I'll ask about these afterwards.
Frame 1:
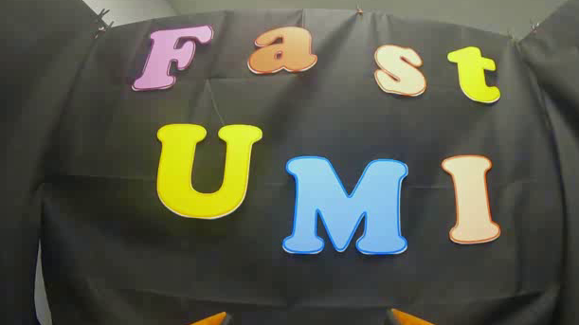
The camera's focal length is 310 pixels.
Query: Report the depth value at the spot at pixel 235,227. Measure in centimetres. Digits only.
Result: 87.2
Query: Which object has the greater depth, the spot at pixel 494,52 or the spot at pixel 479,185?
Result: spot at pixel 494,52
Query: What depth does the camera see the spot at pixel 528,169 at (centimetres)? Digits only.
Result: 82.4
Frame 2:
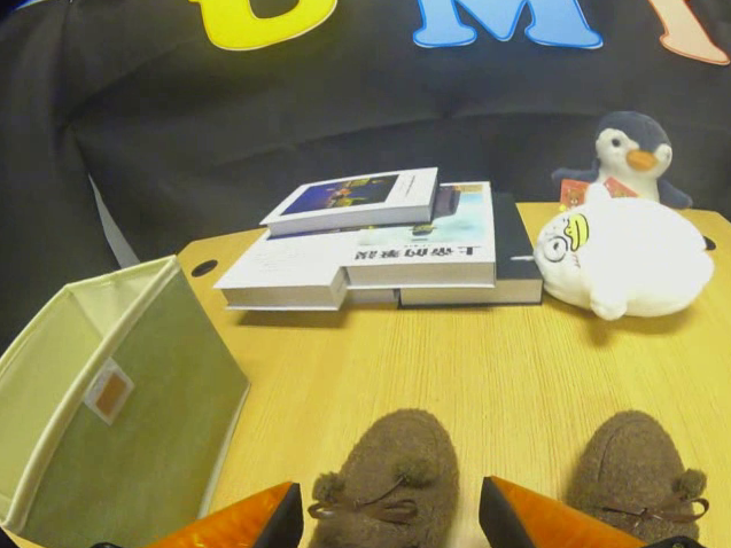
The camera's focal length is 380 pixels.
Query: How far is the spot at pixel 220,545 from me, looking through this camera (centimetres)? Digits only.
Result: 7.6
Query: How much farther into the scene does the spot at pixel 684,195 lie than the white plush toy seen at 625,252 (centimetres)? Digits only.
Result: 6.0
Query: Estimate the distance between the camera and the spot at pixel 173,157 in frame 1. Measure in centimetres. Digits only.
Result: 94.0
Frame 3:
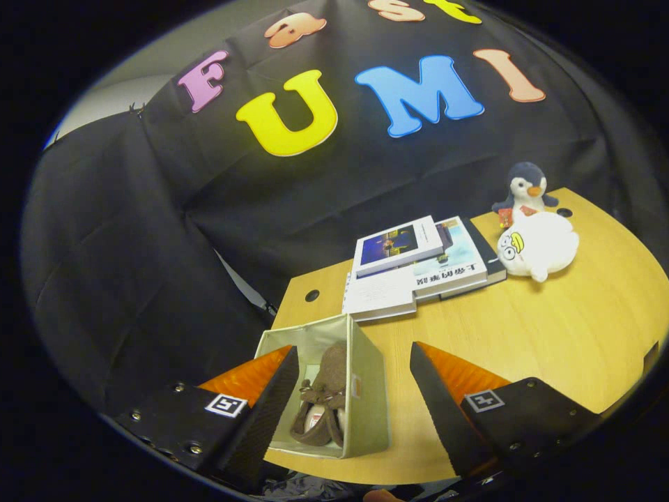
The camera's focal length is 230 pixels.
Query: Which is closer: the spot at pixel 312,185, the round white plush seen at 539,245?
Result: round white plush seen at 539,245
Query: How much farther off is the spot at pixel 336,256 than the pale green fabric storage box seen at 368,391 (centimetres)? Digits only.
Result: 65.7
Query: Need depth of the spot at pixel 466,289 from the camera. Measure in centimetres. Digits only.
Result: 43.5
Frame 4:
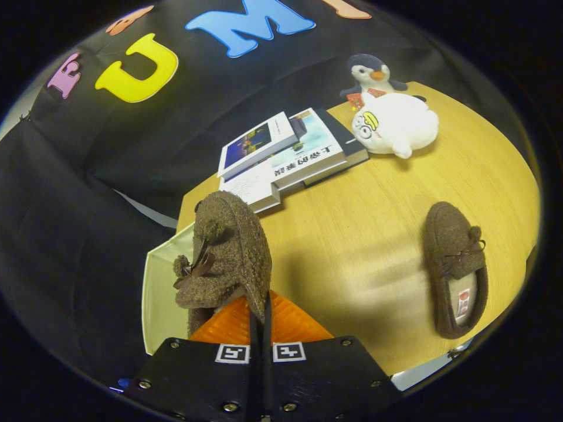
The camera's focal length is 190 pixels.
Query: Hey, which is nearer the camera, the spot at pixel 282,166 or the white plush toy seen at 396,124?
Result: white plush toy seen at 396,124
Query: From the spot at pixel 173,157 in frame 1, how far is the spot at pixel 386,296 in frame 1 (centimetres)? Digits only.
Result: 80.5
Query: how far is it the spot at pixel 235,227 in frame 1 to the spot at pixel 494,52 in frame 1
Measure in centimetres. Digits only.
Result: 123.8
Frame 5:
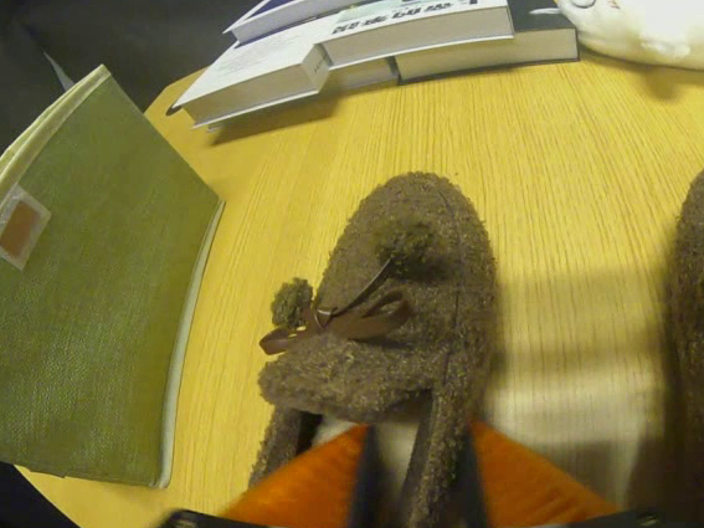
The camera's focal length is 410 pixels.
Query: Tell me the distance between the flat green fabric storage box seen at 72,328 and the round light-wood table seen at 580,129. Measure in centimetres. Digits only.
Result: 34.3
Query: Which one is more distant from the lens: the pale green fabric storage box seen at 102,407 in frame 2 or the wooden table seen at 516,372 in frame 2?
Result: wooden table
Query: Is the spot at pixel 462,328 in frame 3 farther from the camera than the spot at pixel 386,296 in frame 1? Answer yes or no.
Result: No.
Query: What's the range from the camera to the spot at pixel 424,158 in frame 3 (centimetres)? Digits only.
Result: 65.7
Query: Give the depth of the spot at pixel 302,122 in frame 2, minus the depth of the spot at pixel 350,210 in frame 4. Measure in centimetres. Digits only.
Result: 36.1
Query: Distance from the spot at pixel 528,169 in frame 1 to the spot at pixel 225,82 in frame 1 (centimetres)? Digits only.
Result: 108.0
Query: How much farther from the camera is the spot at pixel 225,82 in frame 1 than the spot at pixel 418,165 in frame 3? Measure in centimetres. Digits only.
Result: 33.5
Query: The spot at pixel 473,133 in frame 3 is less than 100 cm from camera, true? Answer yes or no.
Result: Yes.
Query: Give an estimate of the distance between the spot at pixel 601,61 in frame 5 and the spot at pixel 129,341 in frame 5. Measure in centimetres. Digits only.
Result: 42.6
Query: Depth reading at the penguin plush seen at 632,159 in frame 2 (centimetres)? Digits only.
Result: 35.1
